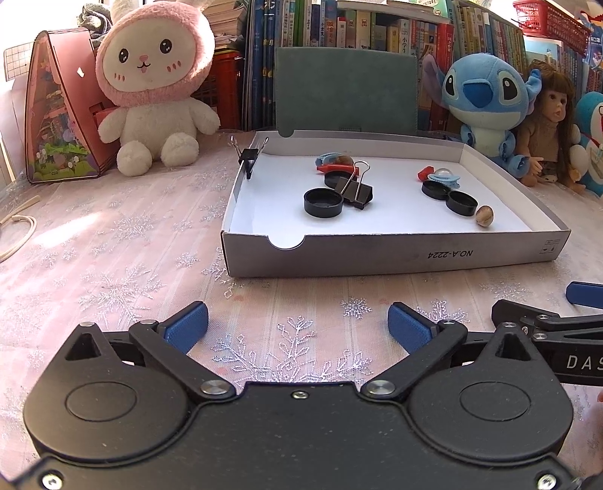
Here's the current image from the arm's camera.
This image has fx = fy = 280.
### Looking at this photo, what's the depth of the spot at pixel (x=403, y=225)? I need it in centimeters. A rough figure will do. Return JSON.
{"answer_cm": 23}

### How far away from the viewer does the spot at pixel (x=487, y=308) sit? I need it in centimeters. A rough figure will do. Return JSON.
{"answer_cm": 15}

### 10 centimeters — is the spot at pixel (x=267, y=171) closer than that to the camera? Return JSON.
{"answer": false}

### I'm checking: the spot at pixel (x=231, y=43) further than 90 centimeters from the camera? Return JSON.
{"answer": false}

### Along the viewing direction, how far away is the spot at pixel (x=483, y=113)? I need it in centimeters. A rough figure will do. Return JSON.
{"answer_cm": 32}

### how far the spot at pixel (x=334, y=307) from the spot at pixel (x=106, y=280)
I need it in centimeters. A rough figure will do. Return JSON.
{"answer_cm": 16}

